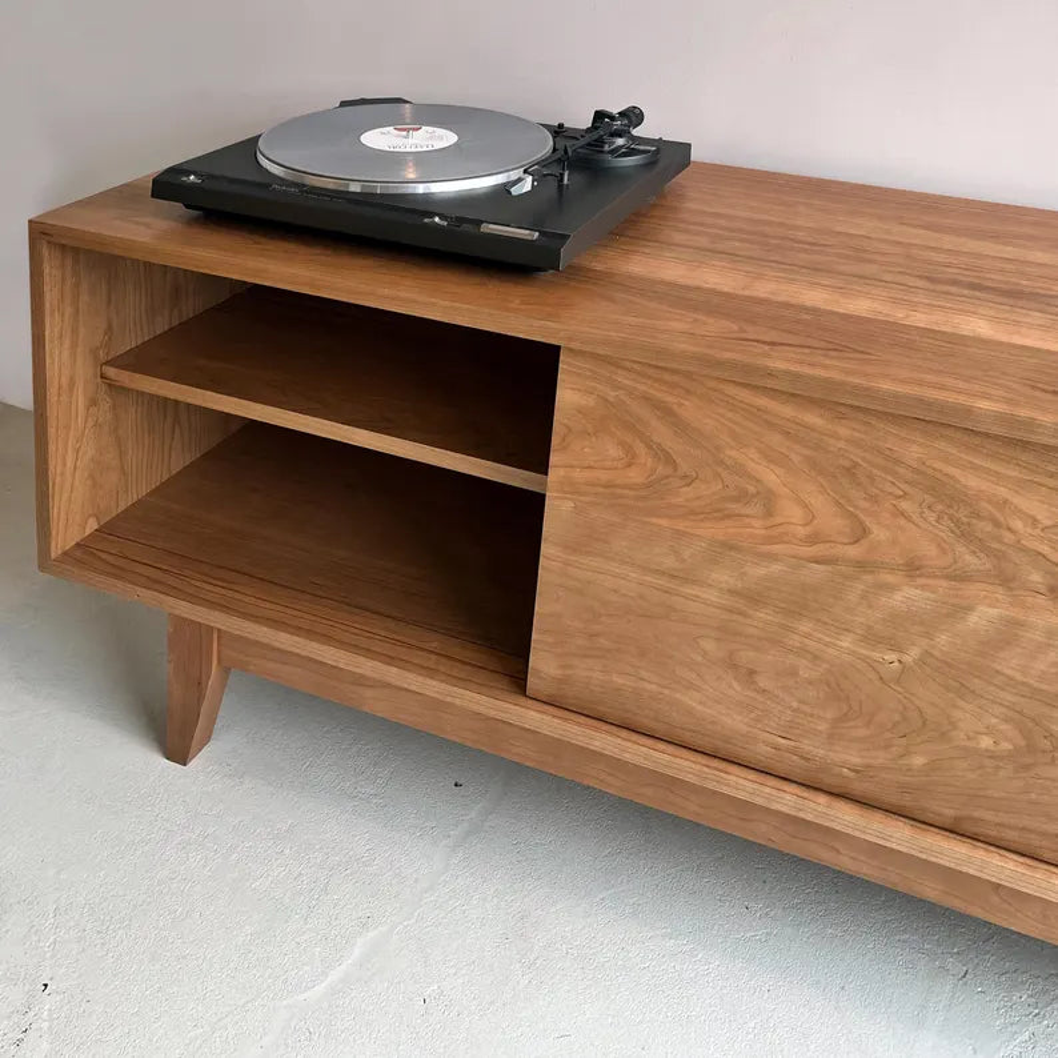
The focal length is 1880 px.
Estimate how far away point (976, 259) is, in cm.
189.1
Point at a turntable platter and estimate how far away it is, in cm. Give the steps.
Position in the image: (404, 148)
Edge pixels: (257, 151), (550, 145)
Apparent size = sqrt((550 - 257)^2 + (151 - 145)^2) = 293 px
Physical size: about 30.0 cm
Distance = focal length * physical size / apparent size = 1880 * 30.0 / 293 = 192.5 cm
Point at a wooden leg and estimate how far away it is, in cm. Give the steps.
Position in the image: (192, 688)
Edge pixels: (188, 762), (196, 621)
Apparent size = sqrt((196 - 188)^2 + (762 - 621)^2) = 141 px
Physical size: about 16.0 cm
Distance = focal length * physical size / apparent size = 1880 * 16.0 / 141 = 213.3 cm
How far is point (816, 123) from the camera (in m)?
2.159
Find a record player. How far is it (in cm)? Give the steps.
Position in the image: (436, 179)
Edge pixels: (160, 175), (676, 175)
Apparent size = 676 - 160 = 516 px
Physical size: about 51.0 cm
Distance = focal length * physical size / apparent size = 1880 * 51.0 / 516 = 185.8 cm
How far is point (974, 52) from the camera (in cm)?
205.7
